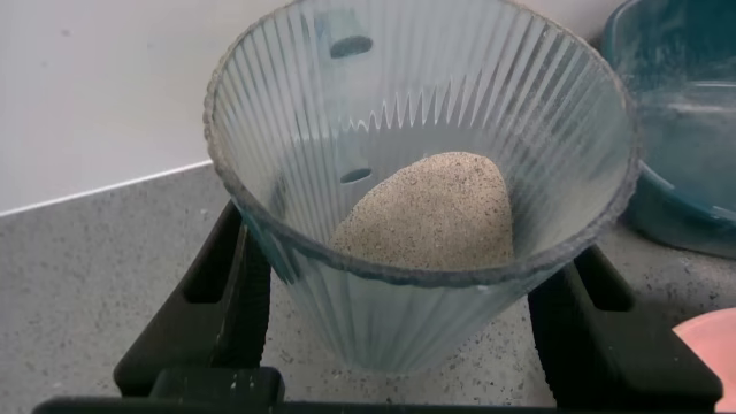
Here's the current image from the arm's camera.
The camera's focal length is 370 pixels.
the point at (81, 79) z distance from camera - 28.6 cm.
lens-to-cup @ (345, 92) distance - 12.9 cm.
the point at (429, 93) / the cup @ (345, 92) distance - 3.0 cm.
